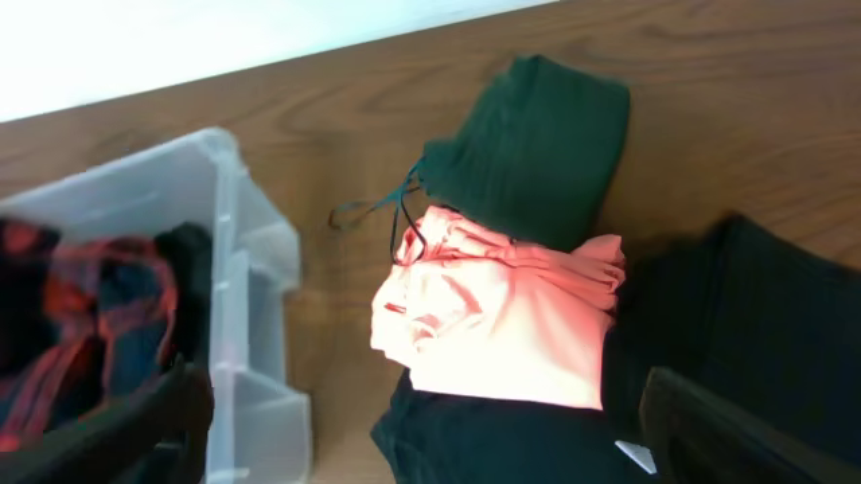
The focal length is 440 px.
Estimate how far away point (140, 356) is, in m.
0.327
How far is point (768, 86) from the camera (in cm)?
37.8
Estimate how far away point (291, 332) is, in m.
0.399
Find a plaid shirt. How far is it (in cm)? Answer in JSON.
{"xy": [88, 295], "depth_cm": 34.7}
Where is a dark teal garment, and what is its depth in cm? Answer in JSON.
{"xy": [521, 170], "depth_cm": 34.9}
